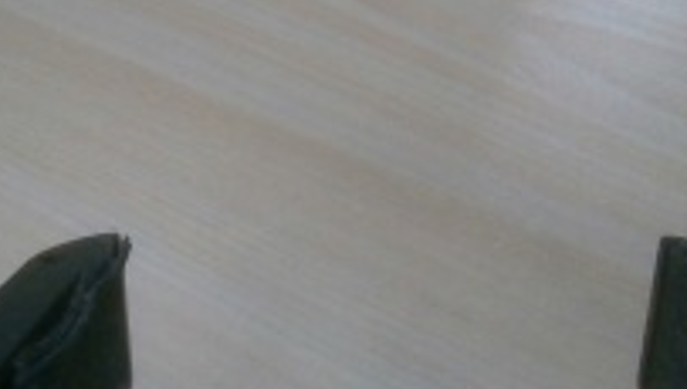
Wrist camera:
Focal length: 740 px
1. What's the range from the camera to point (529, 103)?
188 millimetres.
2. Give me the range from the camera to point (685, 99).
187 millimetres.
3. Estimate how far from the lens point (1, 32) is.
211 millimetres.
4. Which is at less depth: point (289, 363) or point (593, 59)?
Point (289, 363).
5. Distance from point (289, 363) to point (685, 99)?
119 millimetres.
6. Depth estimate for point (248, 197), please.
173 millimetres.
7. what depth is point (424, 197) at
171 millimetres.
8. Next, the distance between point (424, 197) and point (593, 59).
64 millimetres.
